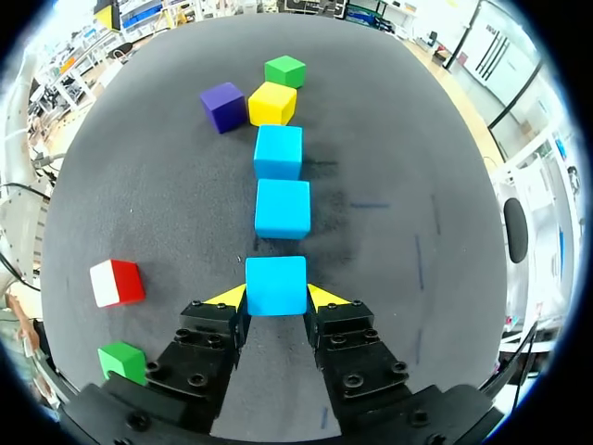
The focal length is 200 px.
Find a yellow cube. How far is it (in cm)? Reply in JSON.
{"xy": [272, 102], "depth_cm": 13.1}
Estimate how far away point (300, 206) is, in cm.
10.7
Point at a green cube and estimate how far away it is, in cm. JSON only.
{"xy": [284, 69], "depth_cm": 14.8}
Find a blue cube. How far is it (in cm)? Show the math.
Position in the image: (274, 278)
Opposite edges: (246, 286), (306, 286)
Size in pixels = 306 − 246 = 60 px
Physical size ≈ 2.9 cm
Distance = focal length × physical size ÷ size in pixels = 200 × 2.9 ÷ 60 = 9.7 cm
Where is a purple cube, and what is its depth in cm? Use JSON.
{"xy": [223, 101], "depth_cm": 13.1}
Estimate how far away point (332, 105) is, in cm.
17.3
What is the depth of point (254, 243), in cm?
12.9
